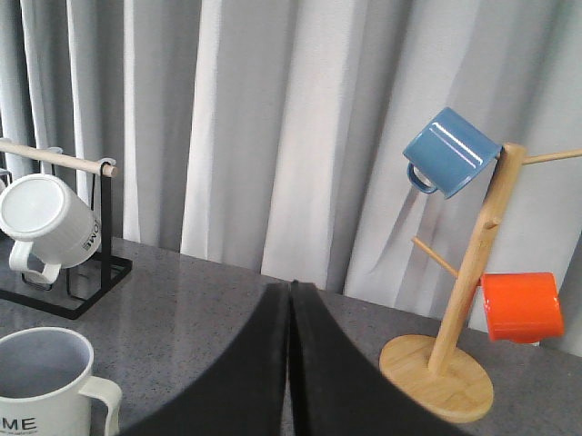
The estimated depth of the cup @ (x=449, y=152) from the camera is 17 inches.
